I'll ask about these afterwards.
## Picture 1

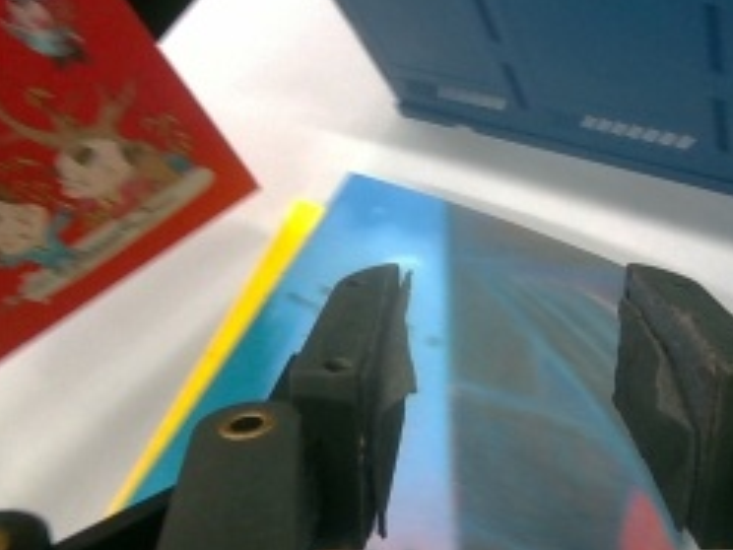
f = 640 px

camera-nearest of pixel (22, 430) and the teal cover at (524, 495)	The teal cover at (524, 495)
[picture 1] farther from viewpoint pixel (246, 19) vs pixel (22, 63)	Pixel (246, 19)
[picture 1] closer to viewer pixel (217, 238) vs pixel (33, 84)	Pixel (33, 84)
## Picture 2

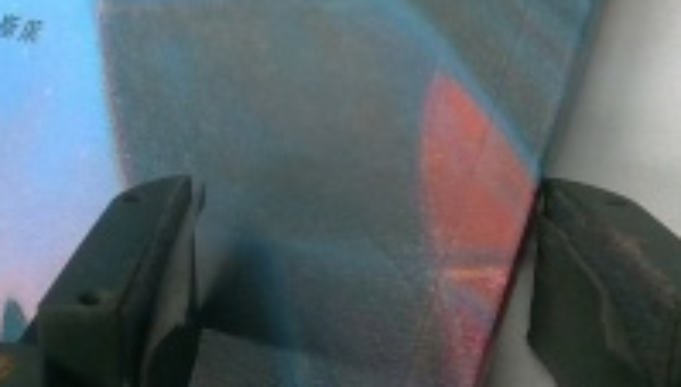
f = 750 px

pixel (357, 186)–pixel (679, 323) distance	1.5 in
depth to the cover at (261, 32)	3.8 in
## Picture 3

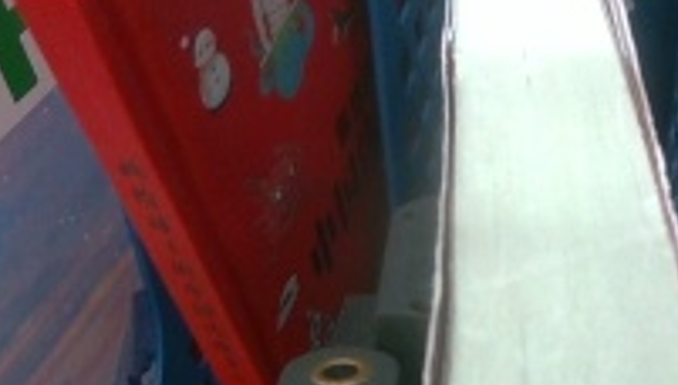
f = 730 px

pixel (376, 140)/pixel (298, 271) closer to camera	Pixel (298, 271)
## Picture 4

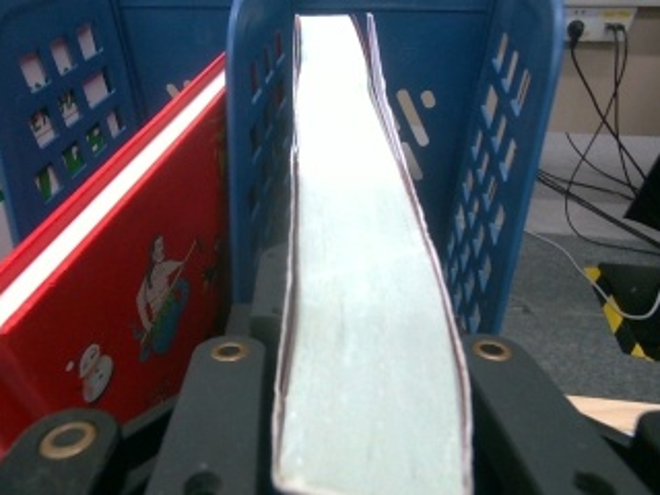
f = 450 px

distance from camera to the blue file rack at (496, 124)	6.4 in
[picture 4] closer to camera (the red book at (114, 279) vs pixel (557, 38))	The red book at (114, 279)
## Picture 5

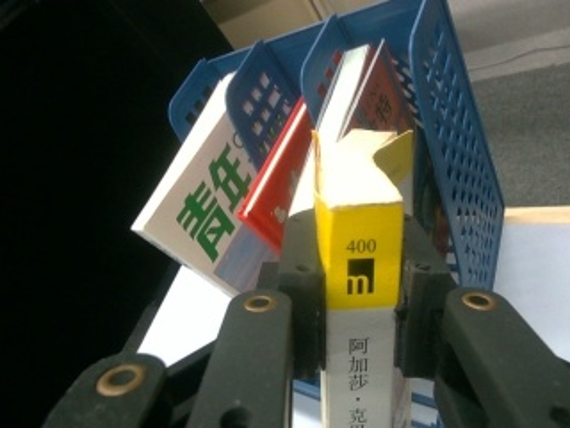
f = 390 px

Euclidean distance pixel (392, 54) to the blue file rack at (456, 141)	3.6 in
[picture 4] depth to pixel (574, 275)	54.8 in
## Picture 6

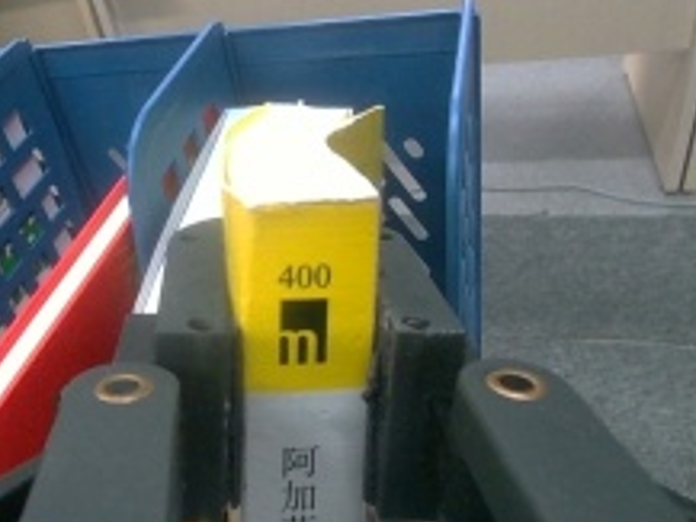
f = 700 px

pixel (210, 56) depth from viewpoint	8.9 in
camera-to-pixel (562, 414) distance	2.9 in
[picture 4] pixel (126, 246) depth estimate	3.6 in
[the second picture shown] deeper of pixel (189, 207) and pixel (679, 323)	Pixel (189, 207)
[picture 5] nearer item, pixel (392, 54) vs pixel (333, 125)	Pixel (333, 125)
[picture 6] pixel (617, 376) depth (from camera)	49.2 in
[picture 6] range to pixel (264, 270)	3.1 in
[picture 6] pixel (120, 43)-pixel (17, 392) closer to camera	Pixel (17, 392)
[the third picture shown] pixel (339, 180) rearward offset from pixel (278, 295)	1.0 in
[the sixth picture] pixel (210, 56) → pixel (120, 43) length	1.8 in
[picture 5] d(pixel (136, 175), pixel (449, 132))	55.8 in
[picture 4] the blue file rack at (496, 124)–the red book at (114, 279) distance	5.4 in
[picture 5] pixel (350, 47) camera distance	12.6 in
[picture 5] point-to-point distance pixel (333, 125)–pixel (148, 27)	53.6 in
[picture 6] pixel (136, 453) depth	2.4 in
